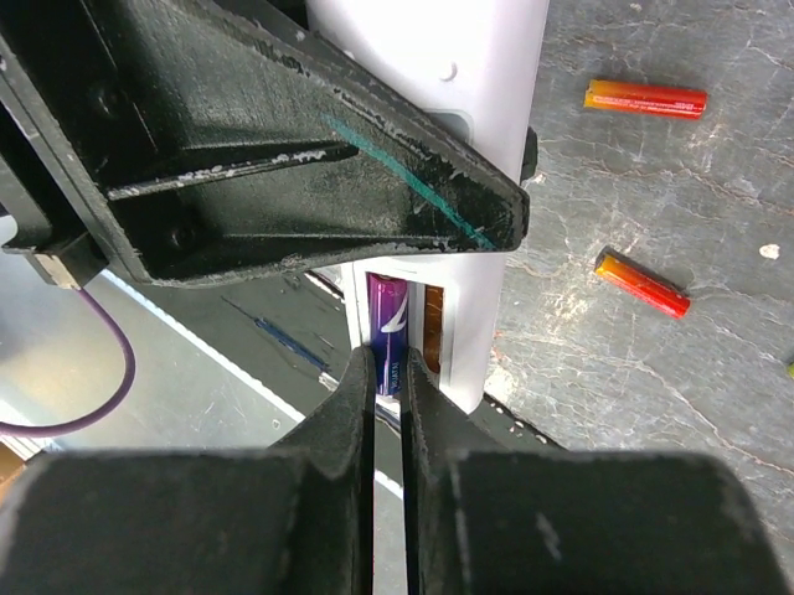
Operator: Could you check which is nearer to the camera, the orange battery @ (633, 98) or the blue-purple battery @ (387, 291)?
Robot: blue-purple battery
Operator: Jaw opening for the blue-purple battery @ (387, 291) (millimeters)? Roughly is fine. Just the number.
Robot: 10
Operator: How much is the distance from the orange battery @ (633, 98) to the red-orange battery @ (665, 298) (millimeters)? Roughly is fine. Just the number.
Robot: 87
